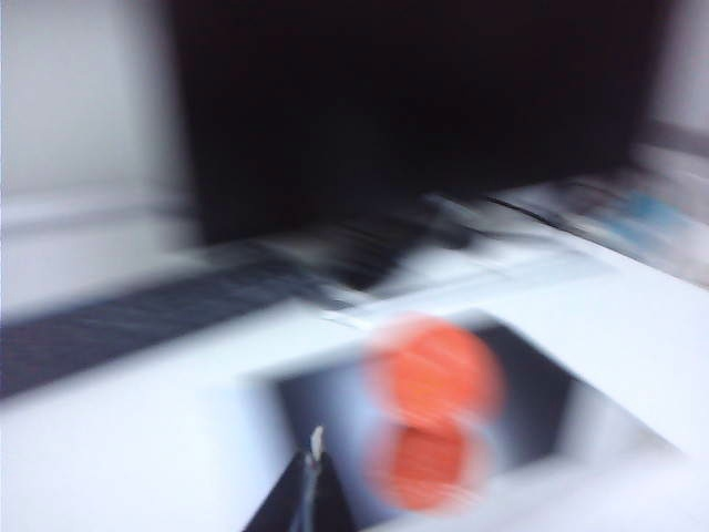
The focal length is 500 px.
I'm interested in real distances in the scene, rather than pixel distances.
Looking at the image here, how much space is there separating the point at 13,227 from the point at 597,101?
2.143ft

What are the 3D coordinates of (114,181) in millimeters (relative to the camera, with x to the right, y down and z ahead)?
(-294, -102, 596)

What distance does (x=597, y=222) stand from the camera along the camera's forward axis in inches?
30.16

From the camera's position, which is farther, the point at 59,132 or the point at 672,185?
the point at 672,185

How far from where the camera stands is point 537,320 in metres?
0.503

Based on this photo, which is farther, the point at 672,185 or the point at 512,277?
the point at 672,185

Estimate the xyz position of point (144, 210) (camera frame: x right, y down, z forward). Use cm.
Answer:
(-26.1, -6.8, 60.1)

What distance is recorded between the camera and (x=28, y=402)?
0.410 m

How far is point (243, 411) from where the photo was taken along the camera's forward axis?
389 millimetres

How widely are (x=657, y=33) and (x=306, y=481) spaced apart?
0.622 meters

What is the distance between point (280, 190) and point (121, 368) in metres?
0.215

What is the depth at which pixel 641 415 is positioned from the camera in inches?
14.66

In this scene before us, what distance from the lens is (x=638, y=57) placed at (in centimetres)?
54.3

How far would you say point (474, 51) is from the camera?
0.476m

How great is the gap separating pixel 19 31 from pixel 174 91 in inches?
9.63

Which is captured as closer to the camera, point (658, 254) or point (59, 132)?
point (59, 132)

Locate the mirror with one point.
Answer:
(532, 388)

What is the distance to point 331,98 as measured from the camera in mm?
449
